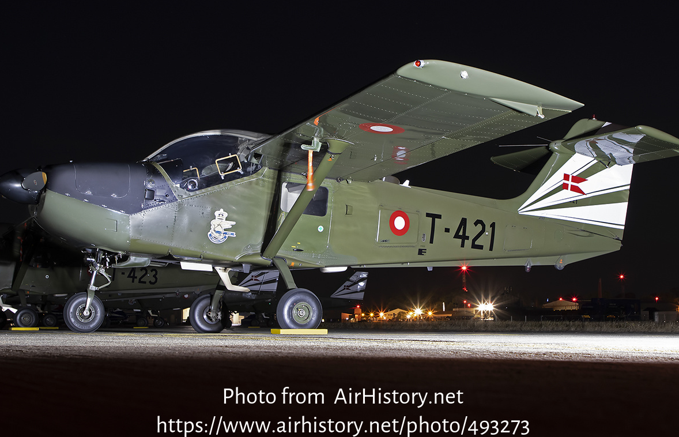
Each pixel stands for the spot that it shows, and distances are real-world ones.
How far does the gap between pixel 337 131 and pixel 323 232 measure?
1.93m

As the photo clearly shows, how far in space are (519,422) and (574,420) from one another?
0.13 metres

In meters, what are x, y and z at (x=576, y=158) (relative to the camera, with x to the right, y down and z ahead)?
(4.94, -1.25, 10.88)

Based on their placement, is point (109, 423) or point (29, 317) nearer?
point (109, 423)

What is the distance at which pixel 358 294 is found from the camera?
61.8ft

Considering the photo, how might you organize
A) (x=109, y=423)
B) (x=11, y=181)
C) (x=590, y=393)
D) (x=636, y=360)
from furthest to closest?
(x=11, y=181)
(x=636, y=360)
(x=590, y=393)
(x=109, y=423)

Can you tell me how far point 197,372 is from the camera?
2021 millimetres

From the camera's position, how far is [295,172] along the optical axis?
26.1ft

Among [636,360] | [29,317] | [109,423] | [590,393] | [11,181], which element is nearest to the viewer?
[109,423]

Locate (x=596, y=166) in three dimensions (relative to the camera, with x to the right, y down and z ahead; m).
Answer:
(5.38, -1.09, 10.88)

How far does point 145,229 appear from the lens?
7015 millimetres

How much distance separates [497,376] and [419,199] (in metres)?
6.95

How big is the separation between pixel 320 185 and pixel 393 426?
22.4 feet

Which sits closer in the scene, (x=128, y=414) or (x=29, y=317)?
(x=128, y=414)

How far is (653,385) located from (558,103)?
4.14m

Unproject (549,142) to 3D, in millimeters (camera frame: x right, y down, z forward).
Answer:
(4194, -1525, 10401)

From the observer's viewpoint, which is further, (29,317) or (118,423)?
(29,317)

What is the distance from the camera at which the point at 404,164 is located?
804cm

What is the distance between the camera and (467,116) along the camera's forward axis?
6.16 metres

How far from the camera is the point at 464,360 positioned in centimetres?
262

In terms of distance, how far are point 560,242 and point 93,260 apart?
27.3ft

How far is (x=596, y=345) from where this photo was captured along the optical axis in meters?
4.74

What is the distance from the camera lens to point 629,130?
777cm
